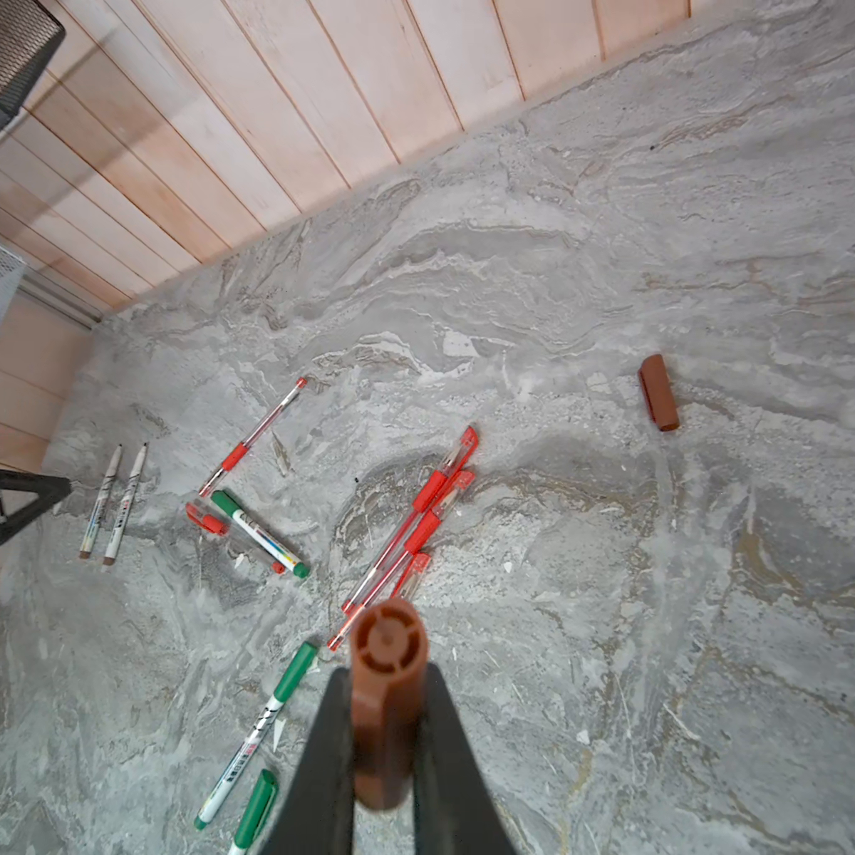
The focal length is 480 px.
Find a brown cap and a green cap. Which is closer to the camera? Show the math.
Brown cap: pixel (387, 639), depth ≈ 7.4 cm
Green cap: pixel (307, 651), depth ≈ 33.4 cm
Compare the depths: 7.4 < 33.4
Closer to the camera: brown cap
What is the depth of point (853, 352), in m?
0.236
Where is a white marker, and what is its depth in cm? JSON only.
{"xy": [112, 470], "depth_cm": 58.5}
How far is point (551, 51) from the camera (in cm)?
42.9
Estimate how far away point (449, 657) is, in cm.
28.9
